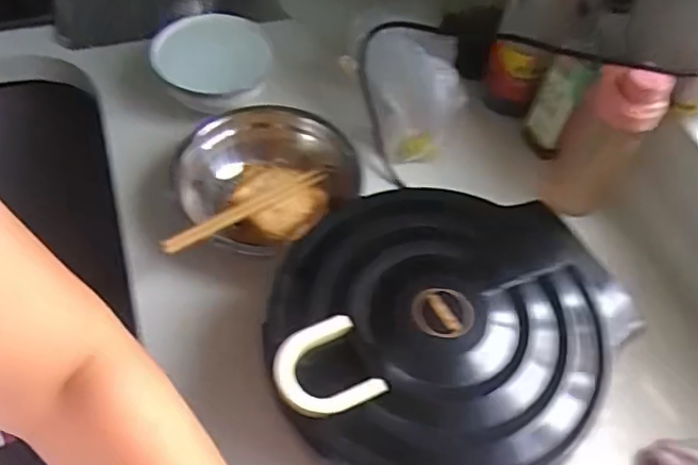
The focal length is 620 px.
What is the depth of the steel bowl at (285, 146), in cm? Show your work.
Endpoints: (173, 179), (360, 179)
Real size ≈ 22.5 cm
Size in the image = 360 - 173 = 187 px
Distance from the camera = focal length × real size / size in the image = 620 × 22.5 / 187 = 74.6 cm
